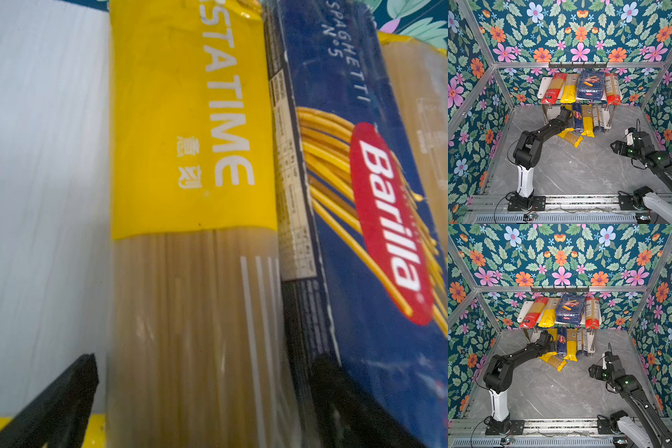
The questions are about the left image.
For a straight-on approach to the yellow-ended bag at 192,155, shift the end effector 0 centimeters to the left and 7 centimeters up.
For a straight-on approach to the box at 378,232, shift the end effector 7 centimeters to the right and 4 centimeters up.
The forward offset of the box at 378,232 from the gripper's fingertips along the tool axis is 3 centimeters.
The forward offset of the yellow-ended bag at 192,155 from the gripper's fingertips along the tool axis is 4 centimeters.
